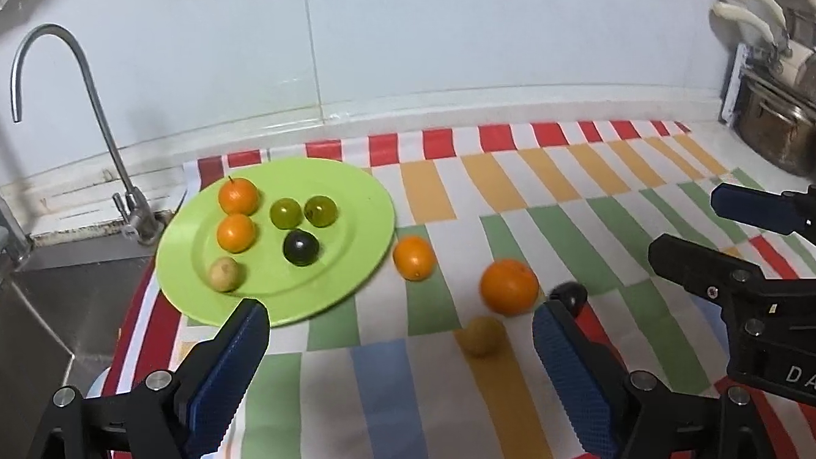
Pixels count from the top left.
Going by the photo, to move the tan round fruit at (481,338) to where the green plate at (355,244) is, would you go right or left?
Left.
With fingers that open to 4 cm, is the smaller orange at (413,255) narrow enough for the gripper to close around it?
Yes.
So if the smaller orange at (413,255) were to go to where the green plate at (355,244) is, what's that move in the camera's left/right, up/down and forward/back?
Left: 4.5 cm, up: 0.5 cm, forward: 2.8 cm.
